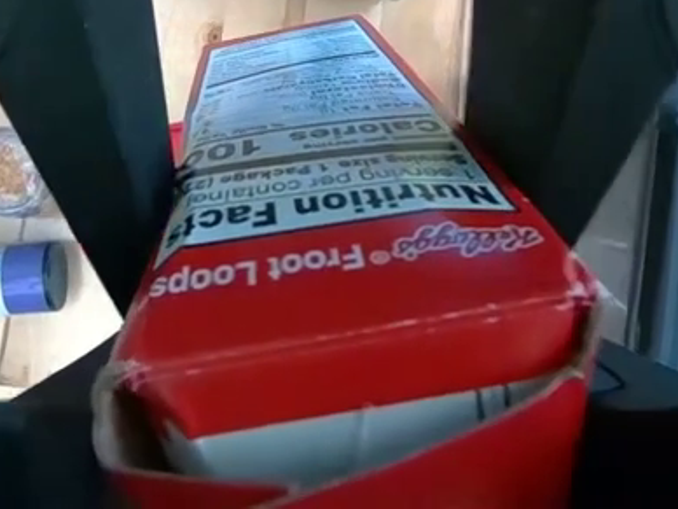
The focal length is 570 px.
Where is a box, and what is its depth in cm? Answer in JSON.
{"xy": [352, 361], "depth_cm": 4.3}
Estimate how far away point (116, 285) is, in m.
0.068
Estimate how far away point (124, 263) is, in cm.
6.6
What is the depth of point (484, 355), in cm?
4.5
